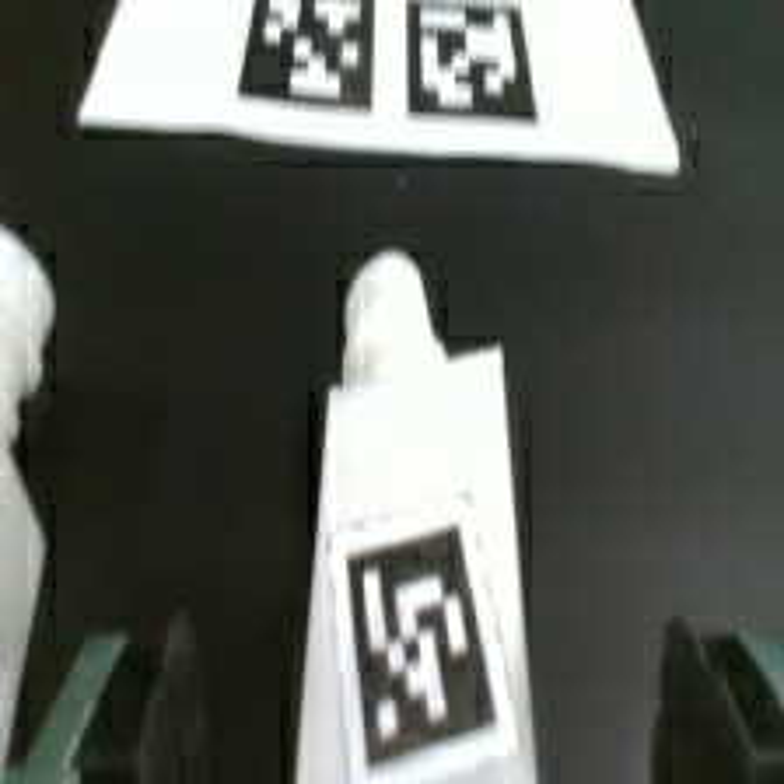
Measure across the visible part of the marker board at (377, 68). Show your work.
Real span: about 21.2 cm
Edge pixels: (104, 49), (656, 88)
Apparent span = sqrt((656 - 104)^2 + (88 - 49)^2) = 553 px
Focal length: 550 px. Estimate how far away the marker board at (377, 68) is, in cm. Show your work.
Depth = focal length * real span / apparent span = 550 * 21.2 / 553 = 21.1 cm
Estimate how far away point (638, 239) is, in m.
0.183
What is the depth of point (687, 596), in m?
0.133
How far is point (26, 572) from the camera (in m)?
0.118
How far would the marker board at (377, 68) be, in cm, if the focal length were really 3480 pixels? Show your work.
Depth = focal length * real span / apparent span = 3480 * 21.2 / 553 = 133.4 cm
